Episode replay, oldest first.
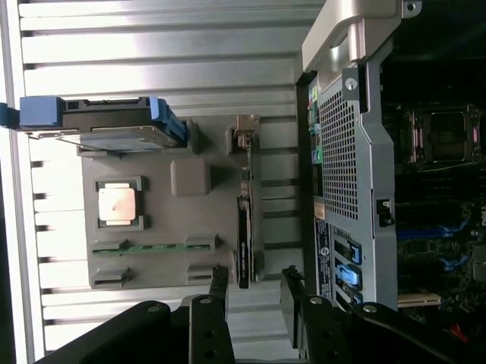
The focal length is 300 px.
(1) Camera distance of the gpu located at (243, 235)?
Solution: about 296 mm
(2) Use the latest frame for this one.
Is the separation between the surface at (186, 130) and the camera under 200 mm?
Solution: no
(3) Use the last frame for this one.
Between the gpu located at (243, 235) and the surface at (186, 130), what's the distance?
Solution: about 131 mm
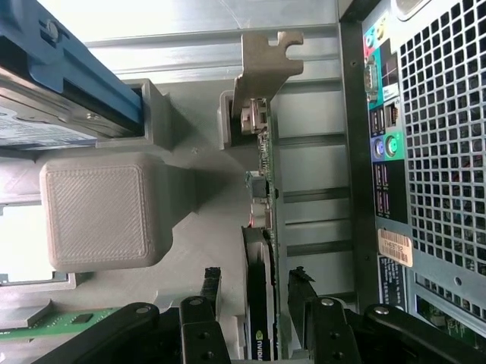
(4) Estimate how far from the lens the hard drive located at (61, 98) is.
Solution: about 99 mm
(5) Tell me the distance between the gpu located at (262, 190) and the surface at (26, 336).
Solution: about 172 mm
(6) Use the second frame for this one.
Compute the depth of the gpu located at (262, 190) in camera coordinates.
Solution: about 142 mm
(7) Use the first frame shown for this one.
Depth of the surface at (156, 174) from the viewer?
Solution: about 364 mm
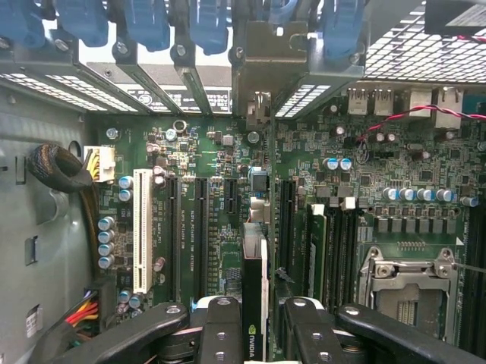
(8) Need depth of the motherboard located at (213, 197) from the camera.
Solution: about 216 mm
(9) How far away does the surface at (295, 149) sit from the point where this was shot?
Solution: about 216 mm
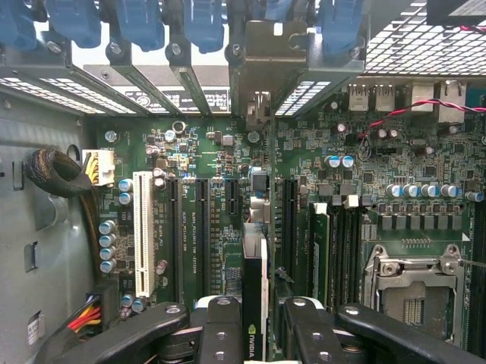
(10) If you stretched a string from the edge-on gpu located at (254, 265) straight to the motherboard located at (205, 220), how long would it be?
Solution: about 99 mm
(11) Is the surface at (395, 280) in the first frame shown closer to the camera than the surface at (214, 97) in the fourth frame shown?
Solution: no
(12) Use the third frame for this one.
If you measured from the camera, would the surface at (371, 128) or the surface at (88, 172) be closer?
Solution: the surface at (88, 172)
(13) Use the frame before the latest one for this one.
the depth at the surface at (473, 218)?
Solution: about 223 mm
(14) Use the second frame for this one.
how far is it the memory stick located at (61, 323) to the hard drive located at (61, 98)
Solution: about 162 mm
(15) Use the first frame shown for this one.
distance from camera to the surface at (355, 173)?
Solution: about 235 mm
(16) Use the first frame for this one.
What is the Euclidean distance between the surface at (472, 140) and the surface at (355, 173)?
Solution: about 232 mm
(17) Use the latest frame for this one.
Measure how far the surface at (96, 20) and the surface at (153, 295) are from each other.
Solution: about 182 mm
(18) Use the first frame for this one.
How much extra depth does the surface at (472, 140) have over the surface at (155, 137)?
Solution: about 99 mm
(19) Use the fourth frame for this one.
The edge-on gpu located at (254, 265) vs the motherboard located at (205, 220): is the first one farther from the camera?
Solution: no
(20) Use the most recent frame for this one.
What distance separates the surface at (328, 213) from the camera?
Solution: about 203 mm
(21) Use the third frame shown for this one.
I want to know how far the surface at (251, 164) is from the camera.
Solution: about 216 mm
